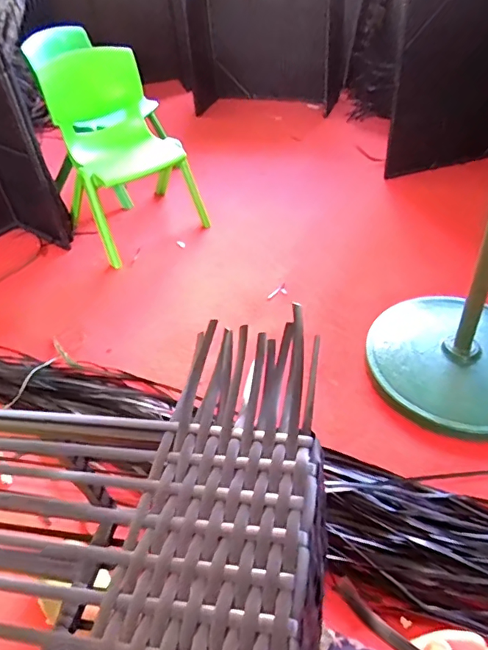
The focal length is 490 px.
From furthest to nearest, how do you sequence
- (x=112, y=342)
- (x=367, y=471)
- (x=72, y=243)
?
(x=72, y=243) > (x=112, y=342) > (x=367, y=471)

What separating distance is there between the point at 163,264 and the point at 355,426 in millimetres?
788

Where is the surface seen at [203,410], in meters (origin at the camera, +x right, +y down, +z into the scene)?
(-0.033, 0.070, 0.408)

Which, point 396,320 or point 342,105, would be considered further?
point 342,105

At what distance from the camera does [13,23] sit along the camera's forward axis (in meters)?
2.136

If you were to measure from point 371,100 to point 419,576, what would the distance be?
5.655ft

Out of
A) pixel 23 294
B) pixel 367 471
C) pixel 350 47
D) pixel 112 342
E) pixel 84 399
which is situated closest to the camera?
pixel 367 471

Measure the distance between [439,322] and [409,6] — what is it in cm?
101.4

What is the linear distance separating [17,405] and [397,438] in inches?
31.37

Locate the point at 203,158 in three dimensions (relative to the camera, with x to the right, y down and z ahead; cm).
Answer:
(-16.1, -67.3, 196.0)

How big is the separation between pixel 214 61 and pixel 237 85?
0.157 metres

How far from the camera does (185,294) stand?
1338mm

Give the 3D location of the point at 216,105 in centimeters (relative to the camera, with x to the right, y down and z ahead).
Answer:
(-13.3, -106.7, 234.9)

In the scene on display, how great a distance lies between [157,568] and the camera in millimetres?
323

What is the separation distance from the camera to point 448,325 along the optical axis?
1.100 meters

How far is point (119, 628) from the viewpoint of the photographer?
30.2 cm

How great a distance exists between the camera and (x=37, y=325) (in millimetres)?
1306

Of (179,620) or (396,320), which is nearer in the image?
(179,620)

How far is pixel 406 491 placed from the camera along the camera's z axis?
89.0cm

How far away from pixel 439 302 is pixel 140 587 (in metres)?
1.072

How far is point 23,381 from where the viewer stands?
112.0cm

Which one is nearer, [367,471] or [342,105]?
[367,471]

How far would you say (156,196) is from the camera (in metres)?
1.720
